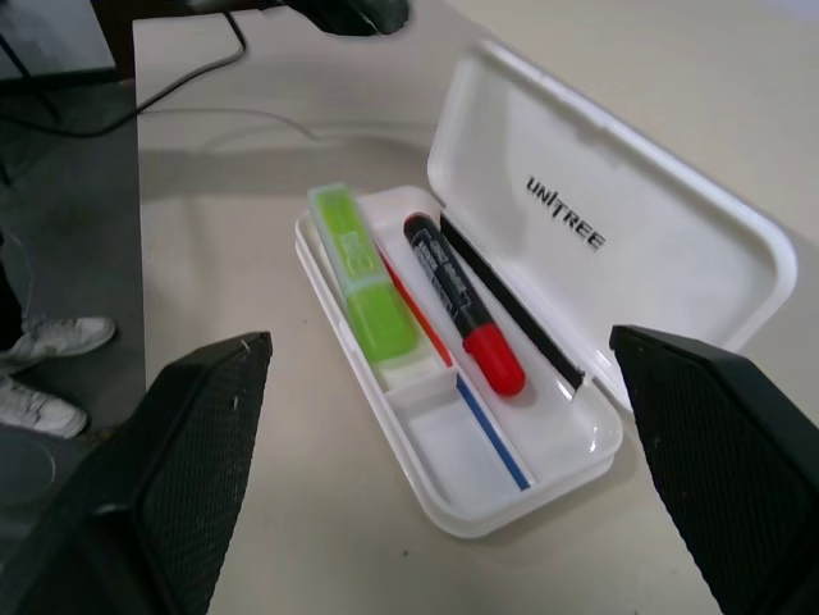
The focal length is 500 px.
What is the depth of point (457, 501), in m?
0.195
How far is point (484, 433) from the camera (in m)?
0.215
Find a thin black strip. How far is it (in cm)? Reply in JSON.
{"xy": [527, 323], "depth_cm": 25.3}
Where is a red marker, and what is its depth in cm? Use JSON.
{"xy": [484, 342], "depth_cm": 23.3}
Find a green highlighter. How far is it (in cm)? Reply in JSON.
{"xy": [385, 332], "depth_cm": 24.1}
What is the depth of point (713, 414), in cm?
6.9
